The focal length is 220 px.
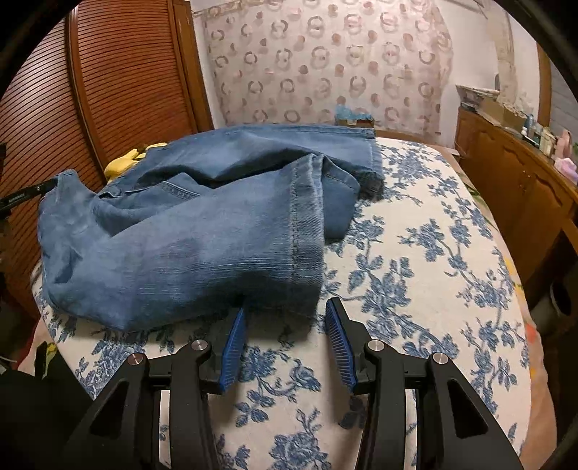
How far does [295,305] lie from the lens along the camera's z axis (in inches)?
4.30

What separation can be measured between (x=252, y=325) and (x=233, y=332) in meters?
0.039

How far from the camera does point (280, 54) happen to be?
4.774ft

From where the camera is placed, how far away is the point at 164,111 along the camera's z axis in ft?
3.141

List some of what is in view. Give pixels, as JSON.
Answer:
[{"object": "floral bedcover", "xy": [415, 253]}]

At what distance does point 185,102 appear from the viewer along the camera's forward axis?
3.535 ft

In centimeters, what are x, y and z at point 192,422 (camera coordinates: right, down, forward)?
(-2.5, 4.6, 4.2)

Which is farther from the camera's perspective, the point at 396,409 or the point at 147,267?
the point at 147,267

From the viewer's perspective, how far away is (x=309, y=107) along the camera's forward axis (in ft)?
5.820

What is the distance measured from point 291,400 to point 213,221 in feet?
0.350

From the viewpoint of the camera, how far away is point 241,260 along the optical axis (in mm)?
104

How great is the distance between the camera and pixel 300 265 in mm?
101

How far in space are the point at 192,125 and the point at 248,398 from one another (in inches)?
59.73

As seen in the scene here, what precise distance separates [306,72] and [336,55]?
0.320m

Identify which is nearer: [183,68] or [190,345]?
[190,345]

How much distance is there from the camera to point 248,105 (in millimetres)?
1907

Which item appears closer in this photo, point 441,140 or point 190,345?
point 190,345

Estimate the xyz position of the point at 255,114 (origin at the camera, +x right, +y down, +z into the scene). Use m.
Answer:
(-0.311, -1.314, 1.958)
